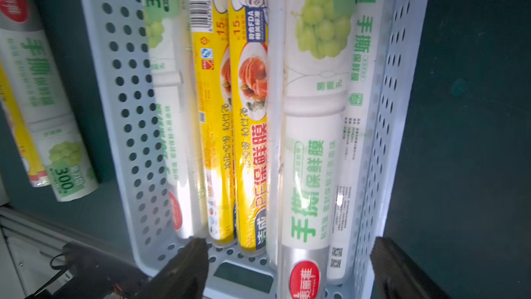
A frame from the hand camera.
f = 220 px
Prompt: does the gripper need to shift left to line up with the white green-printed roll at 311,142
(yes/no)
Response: No.

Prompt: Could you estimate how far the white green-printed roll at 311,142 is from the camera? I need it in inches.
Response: 6

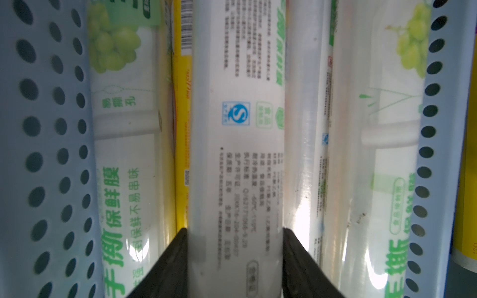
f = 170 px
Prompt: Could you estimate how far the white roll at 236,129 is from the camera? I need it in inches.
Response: 3

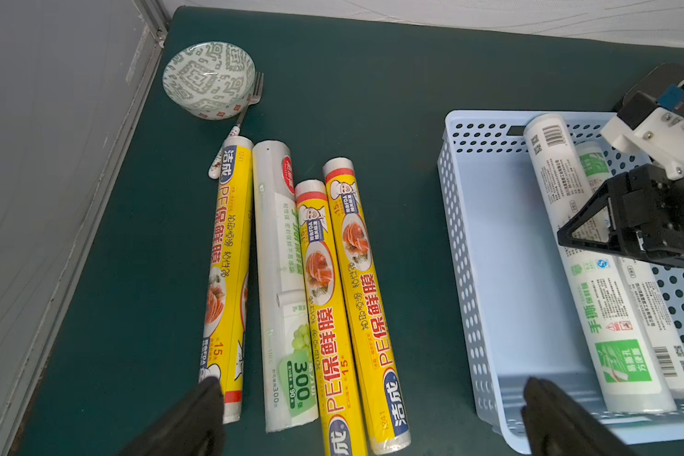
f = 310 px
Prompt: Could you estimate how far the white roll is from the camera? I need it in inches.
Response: 12

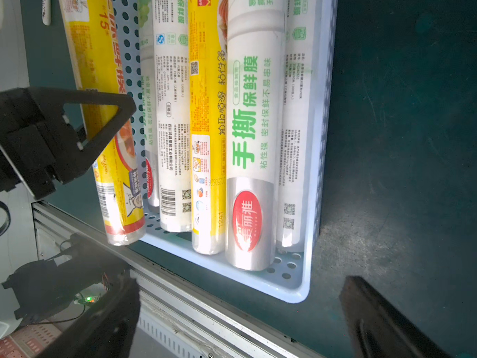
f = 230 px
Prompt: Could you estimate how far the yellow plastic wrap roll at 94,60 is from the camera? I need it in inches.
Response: 8

